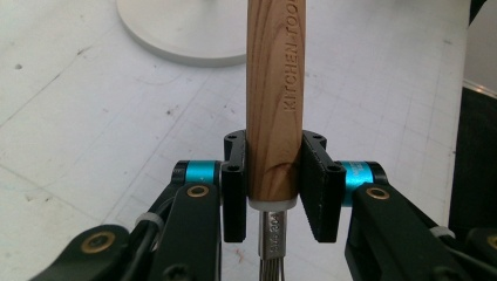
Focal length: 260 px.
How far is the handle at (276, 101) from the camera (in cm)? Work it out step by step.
True size ≈ 1.7 cm
Opposite edges: (247, 101), (301, 101)
Size in pixels = 301 - 247 = 54 px
Distance = focal length × true size / size in pixels = 260 × 1.7 / 54 = 8.2 cm
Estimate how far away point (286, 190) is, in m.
0.081
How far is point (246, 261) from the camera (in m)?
0.185
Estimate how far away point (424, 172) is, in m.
0.232
